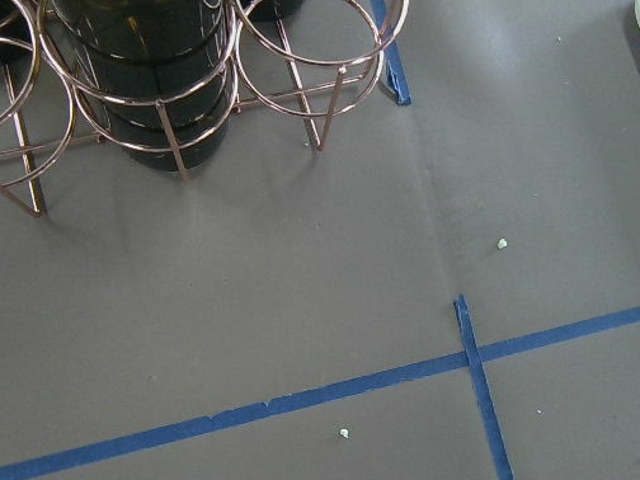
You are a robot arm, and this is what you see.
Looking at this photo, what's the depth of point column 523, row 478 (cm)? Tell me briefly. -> The camera is 36.2 cm from point column 523, row 478.
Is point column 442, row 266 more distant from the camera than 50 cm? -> no
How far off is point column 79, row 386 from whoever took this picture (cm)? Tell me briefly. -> Close to 34.0 cm.
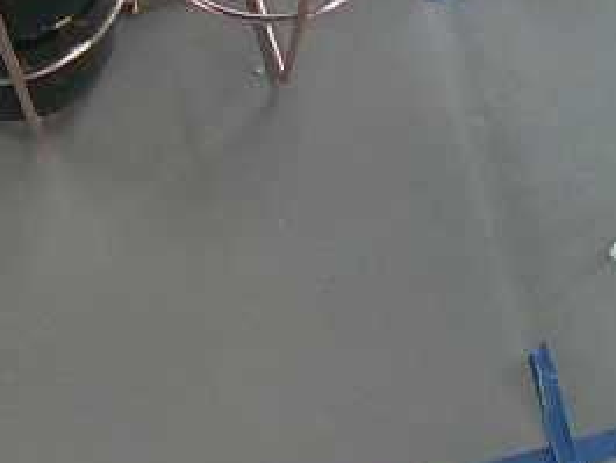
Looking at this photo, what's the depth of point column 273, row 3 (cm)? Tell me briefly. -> The camera is 39.9 cm from point column 273, row 3.
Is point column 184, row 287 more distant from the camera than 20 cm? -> yes
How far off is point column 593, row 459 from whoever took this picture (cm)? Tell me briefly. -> Close to 37.8 cm.
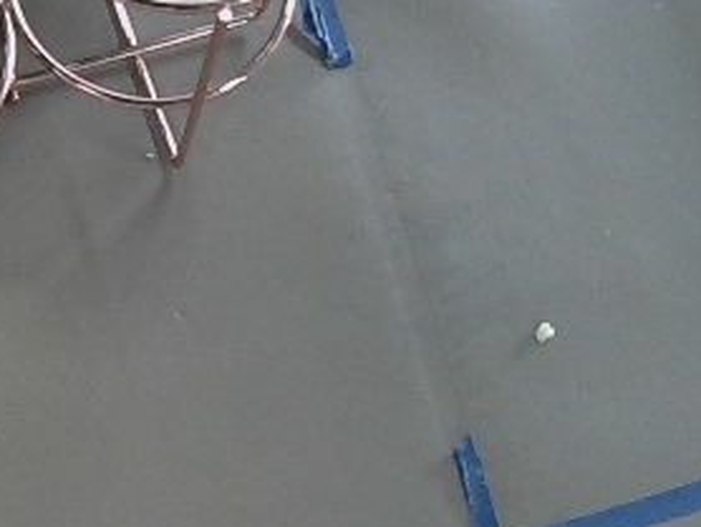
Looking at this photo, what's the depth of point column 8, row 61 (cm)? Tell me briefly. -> The camera is 32.3 cm from point column 8, row 61.
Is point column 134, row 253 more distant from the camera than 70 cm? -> no
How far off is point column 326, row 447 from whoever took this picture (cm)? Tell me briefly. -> Close to 38.0 cm.
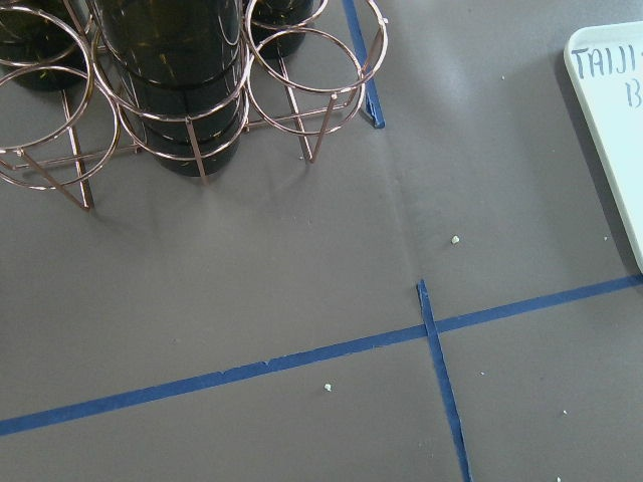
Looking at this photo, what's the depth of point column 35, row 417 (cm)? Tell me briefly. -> The camera is 31.4 cm from point column 35, row 417.
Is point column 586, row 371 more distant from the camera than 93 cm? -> no
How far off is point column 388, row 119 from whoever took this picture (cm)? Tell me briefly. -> Close to 40.9 cm.
